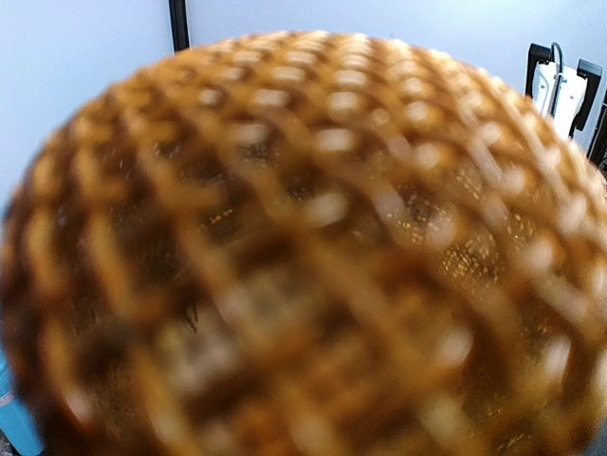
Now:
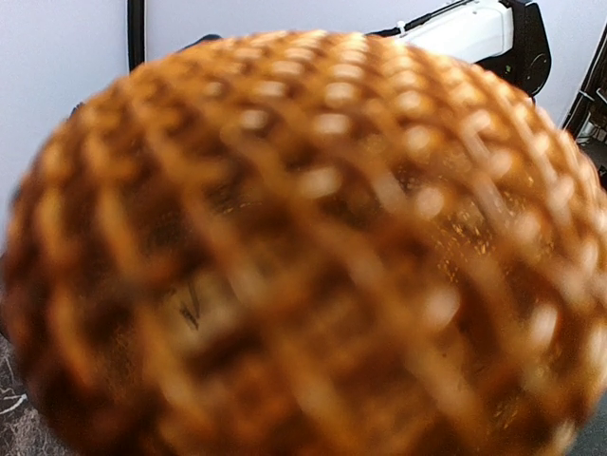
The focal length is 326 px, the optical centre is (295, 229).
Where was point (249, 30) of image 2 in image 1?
hidden
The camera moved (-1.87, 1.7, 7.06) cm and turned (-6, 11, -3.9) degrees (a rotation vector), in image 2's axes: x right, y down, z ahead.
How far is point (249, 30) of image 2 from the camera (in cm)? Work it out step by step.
Same point in image 1: hidden, so can't triangulate
Depth ≈ 59.0 cm
